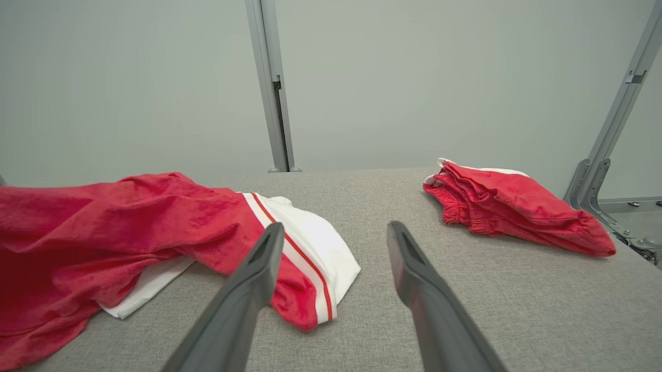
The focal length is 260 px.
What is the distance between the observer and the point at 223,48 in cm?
65.3

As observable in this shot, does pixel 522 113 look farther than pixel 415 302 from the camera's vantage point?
Yes

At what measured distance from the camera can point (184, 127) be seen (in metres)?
0.751

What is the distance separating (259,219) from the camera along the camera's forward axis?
0.779ft

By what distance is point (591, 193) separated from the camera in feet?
2.712

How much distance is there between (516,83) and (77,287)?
3.096 feet

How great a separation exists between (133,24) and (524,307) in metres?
0.922

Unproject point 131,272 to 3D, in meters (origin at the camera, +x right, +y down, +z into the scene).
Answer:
(-0.167, 0.073, 0.213)

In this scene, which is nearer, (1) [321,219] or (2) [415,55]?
(1) [321,219]

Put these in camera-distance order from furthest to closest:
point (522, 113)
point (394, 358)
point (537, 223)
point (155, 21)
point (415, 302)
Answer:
point (522, 113)
point (155, 21)
point (537, 223)
point (394, 358)
point (415, 302)

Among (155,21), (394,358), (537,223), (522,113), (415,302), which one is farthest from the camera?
(522,113)

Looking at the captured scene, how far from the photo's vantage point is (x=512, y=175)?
1.178ft

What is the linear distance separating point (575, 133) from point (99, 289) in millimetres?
1117

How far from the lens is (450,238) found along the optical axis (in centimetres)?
27.8

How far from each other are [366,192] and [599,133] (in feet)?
2.908

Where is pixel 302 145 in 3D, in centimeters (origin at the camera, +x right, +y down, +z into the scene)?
(-8.1, -12.2, 78.2)

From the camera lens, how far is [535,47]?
0.651 m

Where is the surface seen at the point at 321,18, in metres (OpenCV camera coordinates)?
(-0.020, -0.411, 0.624)

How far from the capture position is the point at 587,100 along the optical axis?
2.335 feet

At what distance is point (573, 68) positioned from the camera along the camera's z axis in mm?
672

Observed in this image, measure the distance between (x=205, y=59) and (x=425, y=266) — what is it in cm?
77.0

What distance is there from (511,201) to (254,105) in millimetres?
660
